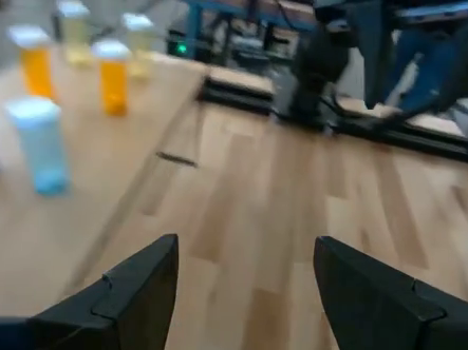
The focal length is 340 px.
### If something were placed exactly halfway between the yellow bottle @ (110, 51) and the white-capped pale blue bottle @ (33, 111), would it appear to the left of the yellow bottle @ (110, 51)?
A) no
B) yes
B)

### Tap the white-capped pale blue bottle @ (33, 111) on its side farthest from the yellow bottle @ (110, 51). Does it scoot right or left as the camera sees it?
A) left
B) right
B)

